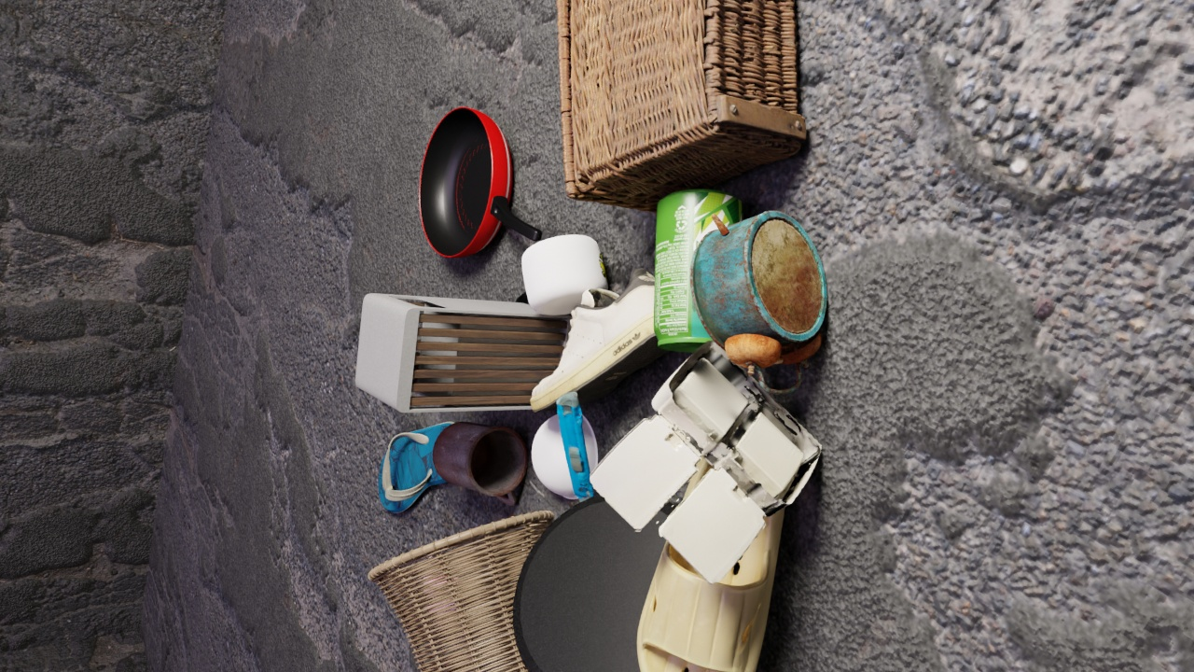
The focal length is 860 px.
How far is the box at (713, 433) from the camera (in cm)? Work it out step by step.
Edges: (764, 391), (636, 531)
True size across the view ≈ 16.0 cm
Size in pixels = √((764 − 636)² + (531 − 391)²) = 190 px
Distance from the camera = focal length × true size / size in pixels = 860 × 16.0 / 190 = 72.4 cm
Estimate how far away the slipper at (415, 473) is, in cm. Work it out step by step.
Edges: (404, 432), (404, 511)
True size across the view ≈ 12.4 cm
Size in pixels = 511 − 432 = 79 px
Distance from the camera = focal length × true size / size in pixels = 860 × 12.4 / 79 = 135.0 cm
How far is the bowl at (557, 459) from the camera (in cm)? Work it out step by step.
Edges: (557, 415), (557, 495)
True size across the view ≈ 9.7 cm
Size in pixels = 495 − 415 = 80 px
Distance from the camera = focal length × true size / size in pixels = 860 × 9.7 / 80 = 104.3 cm
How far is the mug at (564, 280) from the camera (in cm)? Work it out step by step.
Edges: (522, 279), (606, 279)
True size across the view ≈ 9.8 cm
Size in pixels = 606 − 522 = 84 px
Distance from the camera = focal length × true size / size in pixels = 860 × 9.8 / 84 = 100.3 cm
